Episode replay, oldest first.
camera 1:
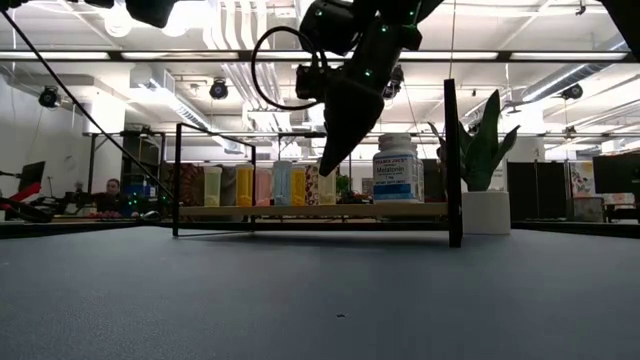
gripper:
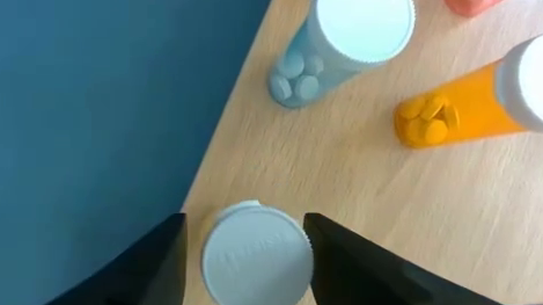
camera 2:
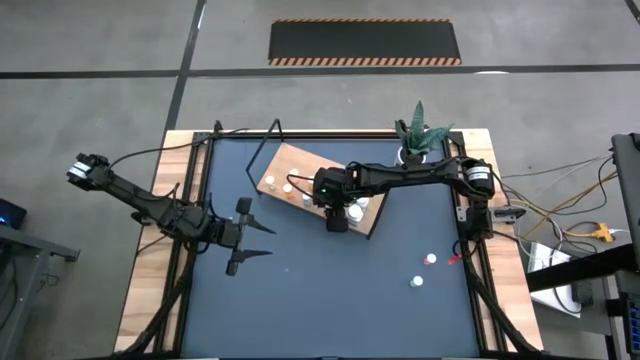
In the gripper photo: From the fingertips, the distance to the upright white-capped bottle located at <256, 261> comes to 2.3cm.
